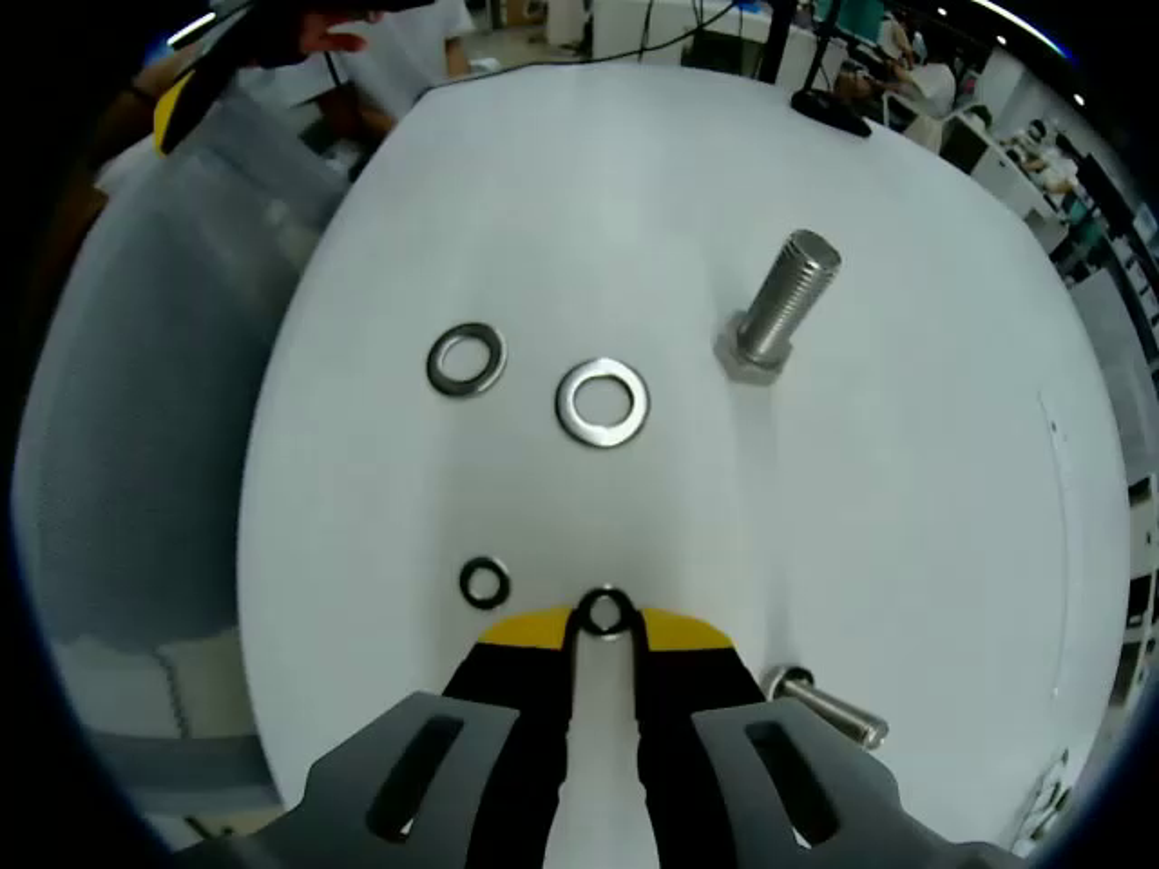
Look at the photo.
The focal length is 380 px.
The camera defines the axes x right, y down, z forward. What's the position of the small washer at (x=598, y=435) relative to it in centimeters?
(0.2, -0.2, 14.0)

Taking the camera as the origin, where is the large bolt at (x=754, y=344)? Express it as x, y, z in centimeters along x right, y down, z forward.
(6.2, -3.7, 13.6)

